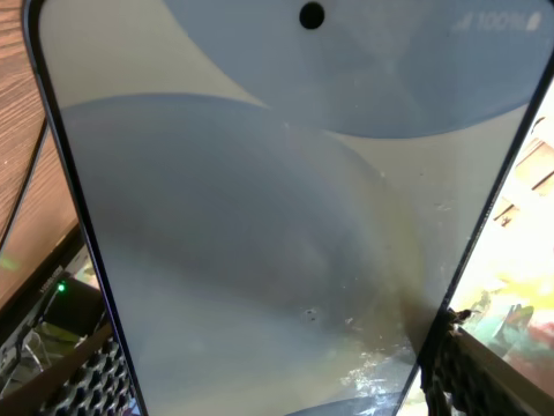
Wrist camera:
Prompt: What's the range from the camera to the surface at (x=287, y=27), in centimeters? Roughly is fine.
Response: Approx. 6 cm

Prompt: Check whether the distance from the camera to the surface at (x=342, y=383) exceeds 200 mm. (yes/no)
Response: No

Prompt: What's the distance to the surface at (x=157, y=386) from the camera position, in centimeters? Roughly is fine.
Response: Approx. 10 cm

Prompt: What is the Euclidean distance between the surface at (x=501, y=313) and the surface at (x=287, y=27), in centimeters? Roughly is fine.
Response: Approx. 140 cm

